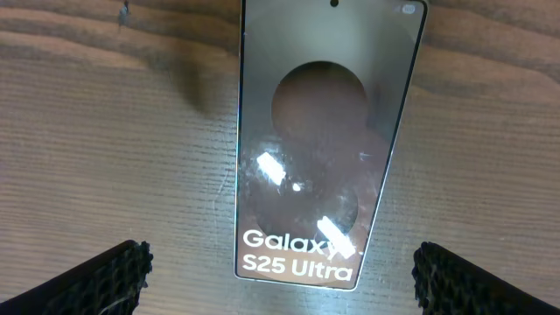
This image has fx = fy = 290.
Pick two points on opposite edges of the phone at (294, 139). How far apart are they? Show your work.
True size ≈ 7.9 cm
Edge pixels: (238, 137), (392, 145)
Size in the image = √((392 − 238)² + (145 − 137)²) = 154 px
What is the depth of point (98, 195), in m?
0.167
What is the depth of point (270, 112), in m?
0.143
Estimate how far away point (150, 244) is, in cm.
18.0
